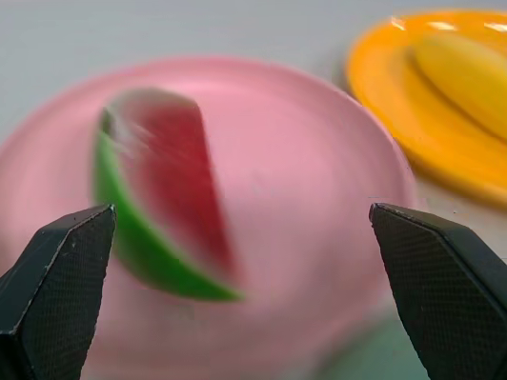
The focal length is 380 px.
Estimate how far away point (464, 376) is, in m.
0.07
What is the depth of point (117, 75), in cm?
24.2
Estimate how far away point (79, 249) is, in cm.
7.9
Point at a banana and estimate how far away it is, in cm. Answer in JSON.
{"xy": [473, 73], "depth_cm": 22.4}
